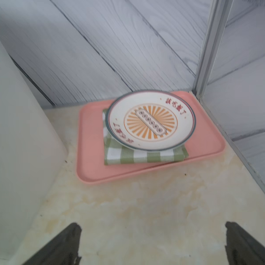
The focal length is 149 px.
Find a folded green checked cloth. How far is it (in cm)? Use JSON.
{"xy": [142, 157], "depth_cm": 27.2}
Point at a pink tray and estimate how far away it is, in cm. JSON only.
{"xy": [92, 149], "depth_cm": 29.9}
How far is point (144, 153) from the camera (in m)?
0.275
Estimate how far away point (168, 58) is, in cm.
38.6
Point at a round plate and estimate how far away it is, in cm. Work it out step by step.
Location: (151, 119)
Edges: (105, 121), (195, 121)
Size in the image = 195 - 105 = 90 px
Actual size ≈ 18.6 cm
Depth = focal length * actual size / size in the image = 149 * 18.6 / 90 = 30.8 cm
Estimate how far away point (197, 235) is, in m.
0.219
